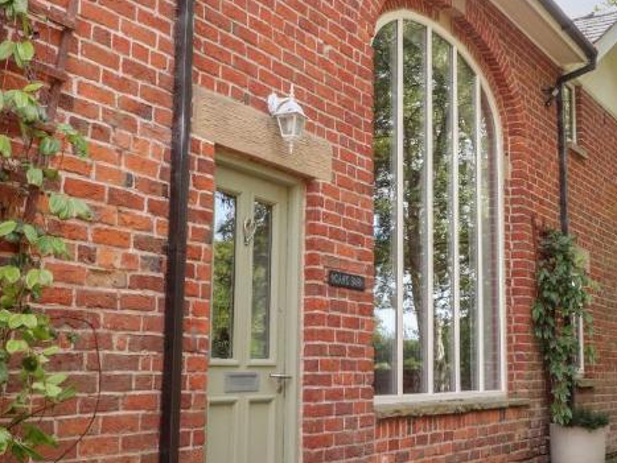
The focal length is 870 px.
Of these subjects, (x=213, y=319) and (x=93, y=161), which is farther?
(x=213, y=319)

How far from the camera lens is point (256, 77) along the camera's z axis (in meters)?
5.35

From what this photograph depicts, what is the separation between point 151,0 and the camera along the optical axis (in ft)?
15.0

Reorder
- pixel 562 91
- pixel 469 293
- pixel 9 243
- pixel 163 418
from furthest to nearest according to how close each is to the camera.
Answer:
pixel 562 91
pixel 469 293
pixel 163 418
pixel 9 243

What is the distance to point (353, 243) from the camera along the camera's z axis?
20.5ft

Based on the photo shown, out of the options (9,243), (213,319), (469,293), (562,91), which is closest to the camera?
(9,243)

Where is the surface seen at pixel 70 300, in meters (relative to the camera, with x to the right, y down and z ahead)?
(-1.05, 0.30, 4.02)

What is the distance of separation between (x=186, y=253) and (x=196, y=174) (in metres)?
0.45

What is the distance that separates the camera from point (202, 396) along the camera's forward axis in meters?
4.72

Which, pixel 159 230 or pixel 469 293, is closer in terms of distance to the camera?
pixel 159 230

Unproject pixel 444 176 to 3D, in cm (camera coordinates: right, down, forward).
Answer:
(127, -52, 796)

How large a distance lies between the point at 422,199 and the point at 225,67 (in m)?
2.97

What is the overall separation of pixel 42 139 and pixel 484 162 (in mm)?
6045

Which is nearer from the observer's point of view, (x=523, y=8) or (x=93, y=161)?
(x=93, y=161)

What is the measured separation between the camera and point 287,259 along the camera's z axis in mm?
5818

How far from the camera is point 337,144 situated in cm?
615

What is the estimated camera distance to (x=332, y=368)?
5.90 meters

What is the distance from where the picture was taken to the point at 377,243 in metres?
6.86

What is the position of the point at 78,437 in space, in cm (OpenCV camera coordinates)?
(-100, 90, 400)

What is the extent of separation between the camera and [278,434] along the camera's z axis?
5.62 meters

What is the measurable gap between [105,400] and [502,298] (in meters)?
5.49

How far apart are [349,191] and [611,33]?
7.04 meters

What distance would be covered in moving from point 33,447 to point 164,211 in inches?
56.1
